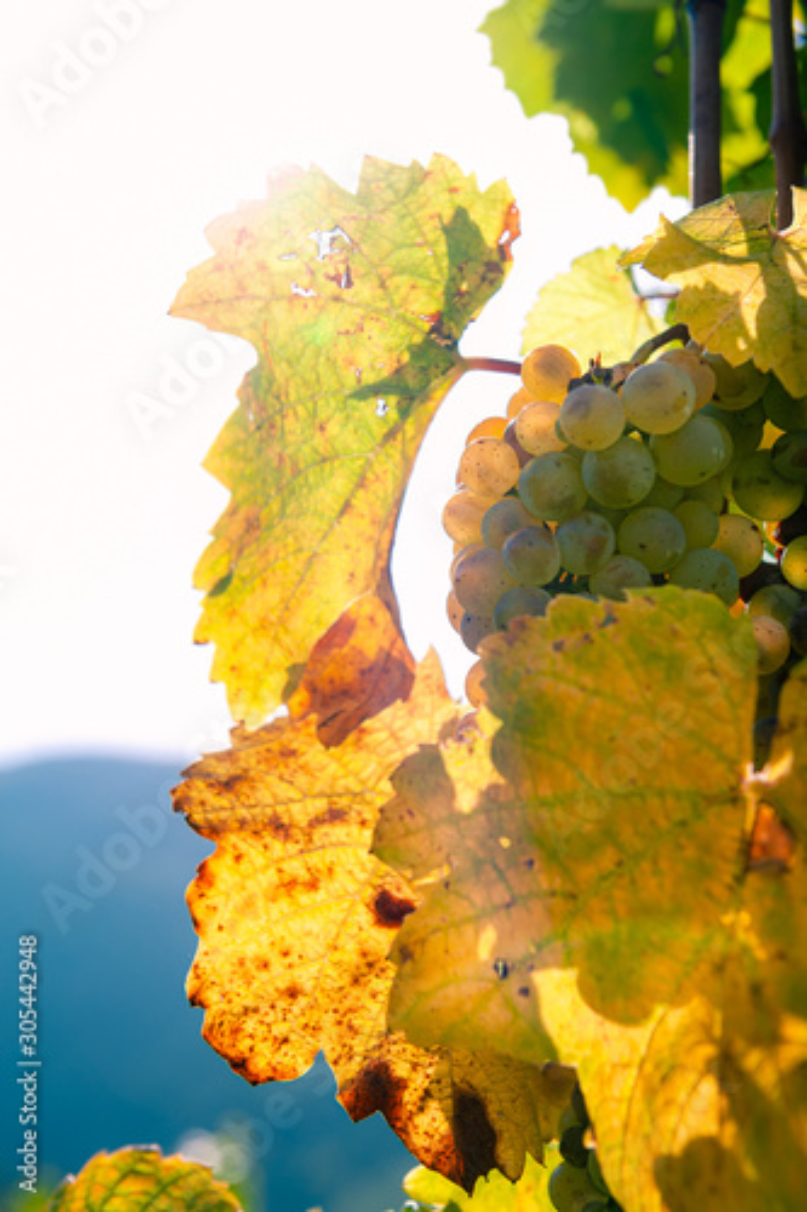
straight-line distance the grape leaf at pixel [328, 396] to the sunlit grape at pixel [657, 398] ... 9.8 cm
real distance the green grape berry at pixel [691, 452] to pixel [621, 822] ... 7.5 cm
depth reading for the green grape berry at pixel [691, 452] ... 25.7 cm
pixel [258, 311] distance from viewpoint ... 33.2 cm
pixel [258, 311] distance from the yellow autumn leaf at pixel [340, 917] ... 14.1 cm
